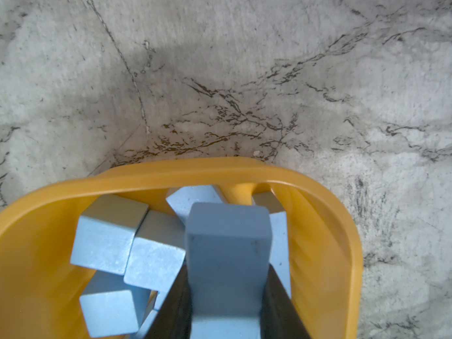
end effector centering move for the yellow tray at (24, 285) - 9.6 centimeters to the left; 1.0 centimeters down.
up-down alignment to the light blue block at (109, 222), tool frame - 0.3 centimeters up.
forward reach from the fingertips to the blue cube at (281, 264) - 3.3 centimeters.
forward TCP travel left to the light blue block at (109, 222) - 2.8 centimeters.
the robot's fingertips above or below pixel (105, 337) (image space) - Above.
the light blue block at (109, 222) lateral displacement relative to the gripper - 6.5 centimeters to the left.
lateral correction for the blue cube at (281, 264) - Right.
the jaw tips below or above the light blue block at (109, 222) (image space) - Below.
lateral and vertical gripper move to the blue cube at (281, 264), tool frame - 3.4 centimeters to the right; 3.3 centimeters down.
